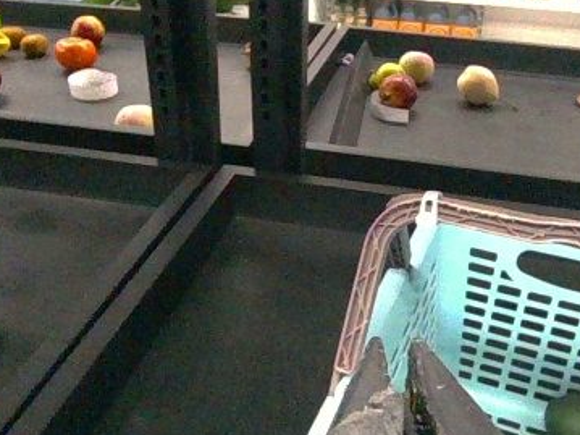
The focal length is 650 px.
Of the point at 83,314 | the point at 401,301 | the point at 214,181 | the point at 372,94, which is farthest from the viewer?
the point at 372,94

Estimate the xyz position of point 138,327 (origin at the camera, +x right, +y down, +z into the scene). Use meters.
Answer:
(-0.158, 0.115, 0.687)

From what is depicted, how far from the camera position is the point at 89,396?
23.88 inches

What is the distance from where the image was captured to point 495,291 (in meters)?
0.582

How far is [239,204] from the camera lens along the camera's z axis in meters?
0.954

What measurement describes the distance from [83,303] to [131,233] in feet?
0.760

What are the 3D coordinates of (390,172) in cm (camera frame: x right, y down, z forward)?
(15.4, -6.9, 97.9)

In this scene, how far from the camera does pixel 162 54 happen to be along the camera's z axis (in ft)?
2.872

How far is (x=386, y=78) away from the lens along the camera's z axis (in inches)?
51.93

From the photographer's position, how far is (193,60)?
2.963 ft

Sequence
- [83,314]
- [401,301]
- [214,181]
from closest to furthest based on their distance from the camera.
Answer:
[401,301] < [83,314] < [214,181]

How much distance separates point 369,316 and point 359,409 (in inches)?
12.34

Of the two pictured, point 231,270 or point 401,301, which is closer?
point 401,301

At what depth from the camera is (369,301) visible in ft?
1.279

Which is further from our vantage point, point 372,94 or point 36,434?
point 372,94

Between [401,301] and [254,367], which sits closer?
[401,301]

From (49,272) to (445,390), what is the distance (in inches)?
32.23

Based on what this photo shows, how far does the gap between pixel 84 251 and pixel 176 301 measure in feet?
0.593

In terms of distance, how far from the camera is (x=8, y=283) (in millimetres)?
814

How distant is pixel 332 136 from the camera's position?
3.899 ft

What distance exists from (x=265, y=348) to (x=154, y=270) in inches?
6.04

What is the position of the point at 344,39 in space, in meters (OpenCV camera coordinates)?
(0.140, -0.449, 1.627)

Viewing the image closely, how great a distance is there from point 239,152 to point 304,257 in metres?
0.235
